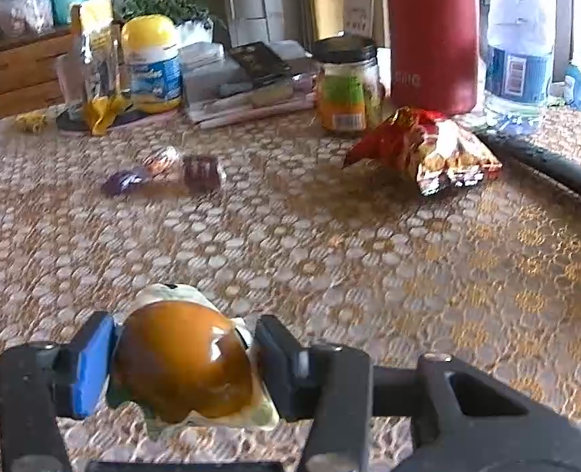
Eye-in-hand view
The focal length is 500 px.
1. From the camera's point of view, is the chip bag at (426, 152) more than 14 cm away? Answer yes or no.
yes
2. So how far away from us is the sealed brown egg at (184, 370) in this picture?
Roughly 11.7 cm from the viewpoint.
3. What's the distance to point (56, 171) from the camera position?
Close to 43.9 cm.
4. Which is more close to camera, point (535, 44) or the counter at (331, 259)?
Closer: the counter at (331, 259)
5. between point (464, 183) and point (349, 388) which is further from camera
Point (464, 183), it's more distant.
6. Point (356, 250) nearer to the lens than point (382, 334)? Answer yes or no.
no
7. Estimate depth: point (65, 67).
It's about 51.9 cm away.
